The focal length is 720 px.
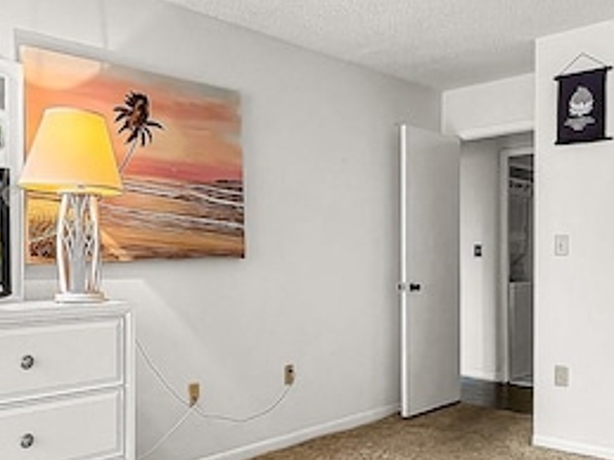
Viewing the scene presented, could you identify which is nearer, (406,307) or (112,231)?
(112,231)

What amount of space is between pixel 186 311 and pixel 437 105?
2893mm

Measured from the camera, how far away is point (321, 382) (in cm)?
446

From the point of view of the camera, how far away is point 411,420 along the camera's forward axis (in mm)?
4838

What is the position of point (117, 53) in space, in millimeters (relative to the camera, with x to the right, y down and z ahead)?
(-912, -837, 3402)

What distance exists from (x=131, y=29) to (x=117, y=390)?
1.76 m

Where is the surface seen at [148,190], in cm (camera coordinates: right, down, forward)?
(-79, -19, 347)

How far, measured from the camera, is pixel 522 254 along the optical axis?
21.7 feet

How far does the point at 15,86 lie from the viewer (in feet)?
9.61

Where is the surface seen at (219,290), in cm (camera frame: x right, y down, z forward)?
(-48, 33, 383)

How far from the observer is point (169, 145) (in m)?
3.58

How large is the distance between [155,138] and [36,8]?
79 centimetres

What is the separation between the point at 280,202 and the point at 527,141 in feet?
10.4

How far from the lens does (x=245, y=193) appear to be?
4.00 meters

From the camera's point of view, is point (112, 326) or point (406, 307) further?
point (406, 307)

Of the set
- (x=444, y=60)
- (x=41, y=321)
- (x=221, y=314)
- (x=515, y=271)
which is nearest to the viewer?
(x=41, y=321)

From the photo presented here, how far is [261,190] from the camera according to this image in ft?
13.5

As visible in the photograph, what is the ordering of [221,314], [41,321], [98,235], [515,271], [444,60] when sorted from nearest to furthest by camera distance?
[41,321]
[98,235]
[221,314]
[444,60]
[515,271]

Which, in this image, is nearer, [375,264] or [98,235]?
[98,235]

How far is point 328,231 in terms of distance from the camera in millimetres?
4559

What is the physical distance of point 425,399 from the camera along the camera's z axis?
5.05m

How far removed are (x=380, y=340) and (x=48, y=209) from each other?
2.64 m

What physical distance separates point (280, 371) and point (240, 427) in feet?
1.42
